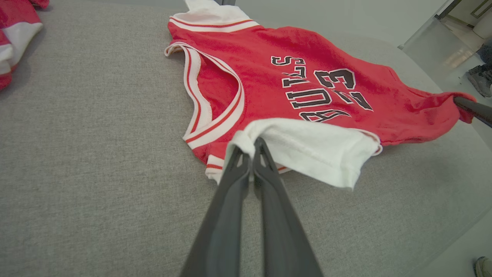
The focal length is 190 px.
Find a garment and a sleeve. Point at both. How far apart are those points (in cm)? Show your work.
Garment: at (269, 42), depth ≈ 32.7 cm
Sleeve: at (315, 148), depth ≈ 12.4 cm
Gap in the image plane ≈ 16.6 cm
Depth gap = 32.7 - 12.4 = 20.3 cm
Straight-line distance = √(gap in the image plane² + depth gap²) = √(16.6² + 20.3²) = 26.2 cm
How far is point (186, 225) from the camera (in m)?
0.159
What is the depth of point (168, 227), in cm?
15.4
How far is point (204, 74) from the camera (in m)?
0.240
